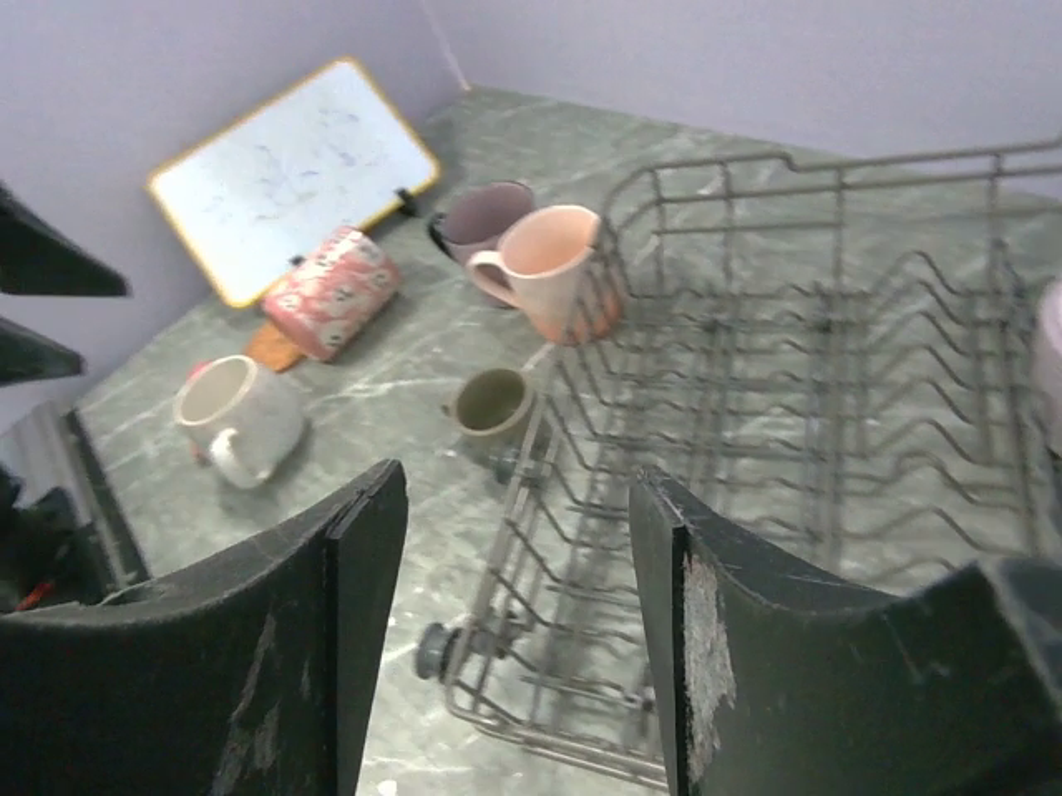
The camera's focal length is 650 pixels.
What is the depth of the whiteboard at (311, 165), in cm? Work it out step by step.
Physical size ≈ 29.7 cm
Endpoints: (187, 247), (394, 111)
Apparent size = √((394 − 187)² + (247 − 111)²) = 248 px
Depth = focal length × physical size ÷ apparent size = 650 × 29.7 ÷ 248 = 77.8 cm
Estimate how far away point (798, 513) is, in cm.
41.4
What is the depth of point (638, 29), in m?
0.68
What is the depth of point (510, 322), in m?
0.62
